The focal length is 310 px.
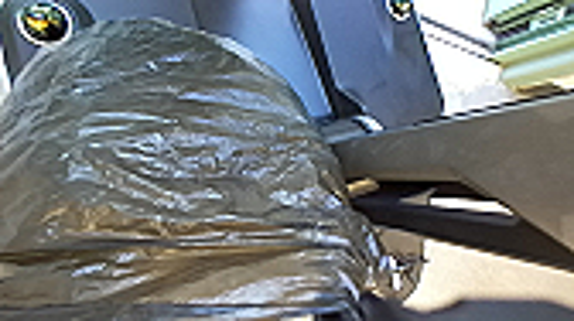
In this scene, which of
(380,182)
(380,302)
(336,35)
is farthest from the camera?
(336,35)

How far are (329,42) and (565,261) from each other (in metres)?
0.45

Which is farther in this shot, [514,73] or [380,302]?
[514,73]

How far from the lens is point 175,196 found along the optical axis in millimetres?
129

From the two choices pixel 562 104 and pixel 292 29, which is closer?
pixel 562 104

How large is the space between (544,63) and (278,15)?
1.04m

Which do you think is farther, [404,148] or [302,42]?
[302,42]

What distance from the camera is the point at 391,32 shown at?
1.870ft

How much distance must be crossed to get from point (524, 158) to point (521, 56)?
1238 millimetres

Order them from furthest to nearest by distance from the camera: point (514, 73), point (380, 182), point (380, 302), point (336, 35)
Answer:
point (514, 73), point (336, 35), point (380, 182), point (380, 302)

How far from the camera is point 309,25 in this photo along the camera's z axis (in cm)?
53.9

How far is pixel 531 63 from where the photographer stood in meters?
1.09

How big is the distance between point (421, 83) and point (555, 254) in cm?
49.1

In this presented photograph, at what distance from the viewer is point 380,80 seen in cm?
54.8

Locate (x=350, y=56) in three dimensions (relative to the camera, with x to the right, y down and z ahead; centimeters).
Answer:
(10.9, -17.9, 53.1)

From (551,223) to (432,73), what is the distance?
0.52 metres

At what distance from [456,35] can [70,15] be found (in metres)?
1.11

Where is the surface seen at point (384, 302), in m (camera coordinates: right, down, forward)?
(0.040, 0.058, 0.127)

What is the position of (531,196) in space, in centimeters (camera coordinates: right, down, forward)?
(11.5, 1.7, 14.5)

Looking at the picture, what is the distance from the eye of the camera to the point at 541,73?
106.9 cm

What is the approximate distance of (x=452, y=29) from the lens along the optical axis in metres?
1.05

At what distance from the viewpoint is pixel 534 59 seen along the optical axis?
1.08 meters

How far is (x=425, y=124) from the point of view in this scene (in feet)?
0.60
